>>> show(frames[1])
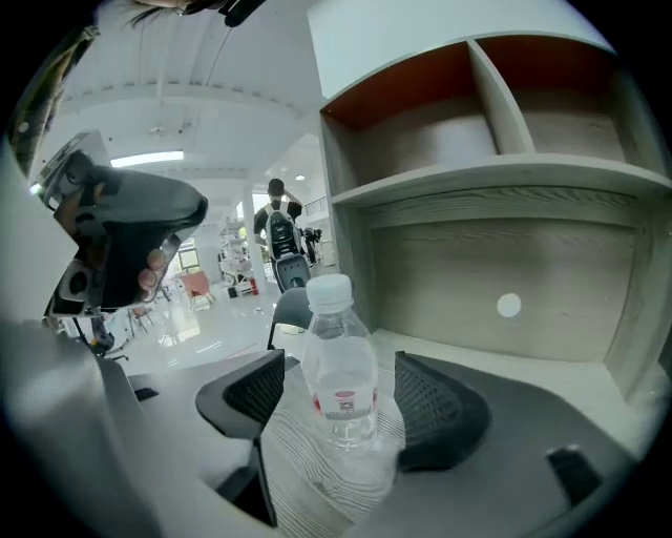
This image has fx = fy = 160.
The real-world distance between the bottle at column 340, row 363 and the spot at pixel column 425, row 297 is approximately 0.308 m.
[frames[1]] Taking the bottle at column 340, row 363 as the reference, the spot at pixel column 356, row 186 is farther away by 0.236 m.
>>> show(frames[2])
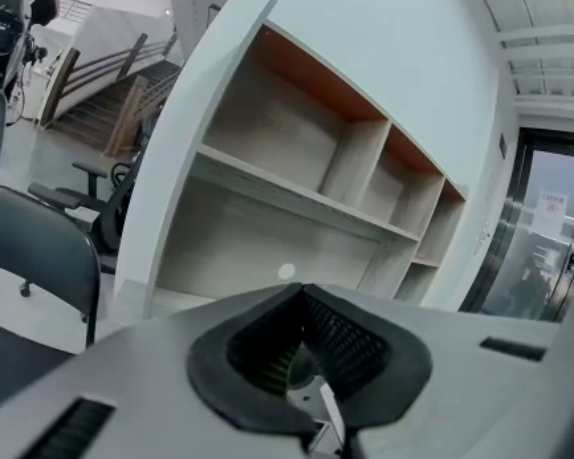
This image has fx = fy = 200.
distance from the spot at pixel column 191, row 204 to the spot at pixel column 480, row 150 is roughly 1.463 m
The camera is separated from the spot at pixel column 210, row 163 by 0.362 m.
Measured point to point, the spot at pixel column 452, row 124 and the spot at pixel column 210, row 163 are 0.976 m apart.
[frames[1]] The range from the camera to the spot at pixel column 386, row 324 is 0.423 m.
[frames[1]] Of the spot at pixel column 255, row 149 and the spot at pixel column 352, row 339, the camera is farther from the spot at pixel column 255, row 149.
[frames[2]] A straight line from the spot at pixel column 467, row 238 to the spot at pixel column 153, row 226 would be 1.787 m long.
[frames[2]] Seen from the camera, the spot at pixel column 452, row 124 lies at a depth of 0.631 m.
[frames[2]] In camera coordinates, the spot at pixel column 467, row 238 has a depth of 1.174 m.
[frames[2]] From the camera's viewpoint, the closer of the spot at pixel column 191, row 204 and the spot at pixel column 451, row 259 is the spot at pixel column 191, row 204.
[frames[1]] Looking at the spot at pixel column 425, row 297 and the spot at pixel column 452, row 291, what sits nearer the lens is the spot at pixel column 452, row 291.
